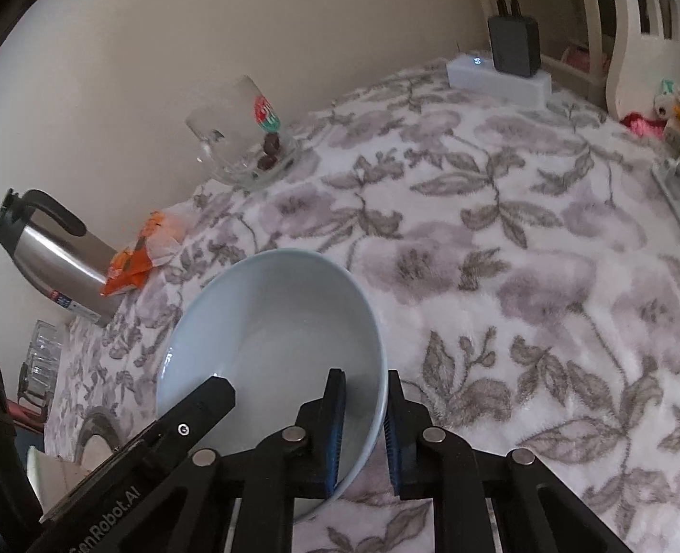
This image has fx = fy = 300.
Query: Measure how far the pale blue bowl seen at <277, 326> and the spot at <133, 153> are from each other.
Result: 42.9 cm
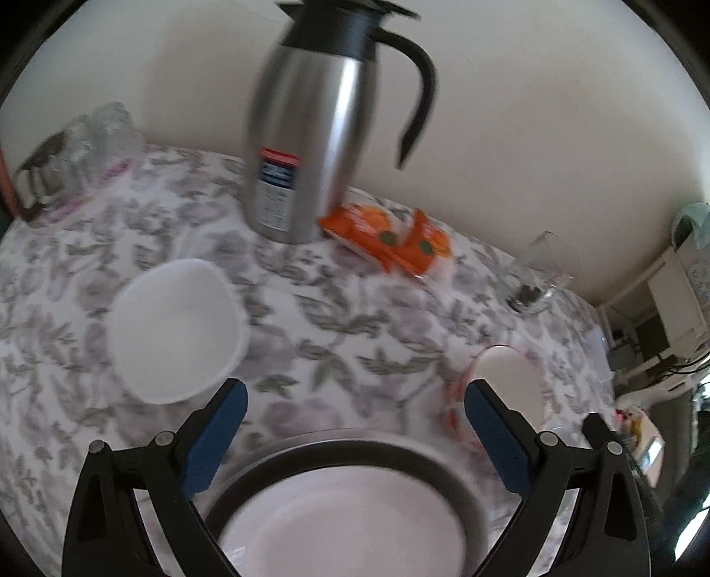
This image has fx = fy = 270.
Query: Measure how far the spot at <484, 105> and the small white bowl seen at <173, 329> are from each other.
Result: 46.0 cm
